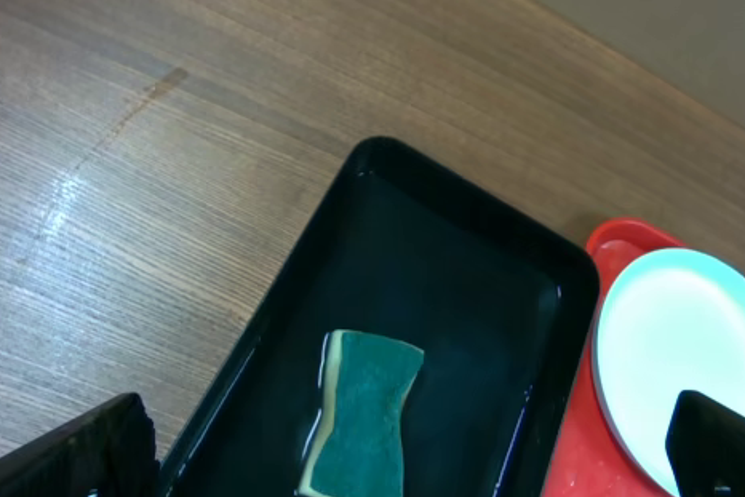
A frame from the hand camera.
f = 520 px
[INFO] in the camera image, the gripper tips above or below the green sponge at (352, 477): Above.
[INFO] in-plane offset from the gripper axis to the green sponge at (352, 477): Left: 2.5 centimeters; down: 12.0 centimeters.
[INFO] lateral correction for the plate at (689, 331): Right.
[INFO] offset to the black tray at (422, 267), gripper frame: Right: 0.8 centimeters; down: 10.0 centimeters; forward: 23.5 centimeters.
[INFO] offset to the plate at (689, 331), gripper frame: Right: 21.6 centimeters; down: 16.9 centimeters; forward: 25.7 centimeters.
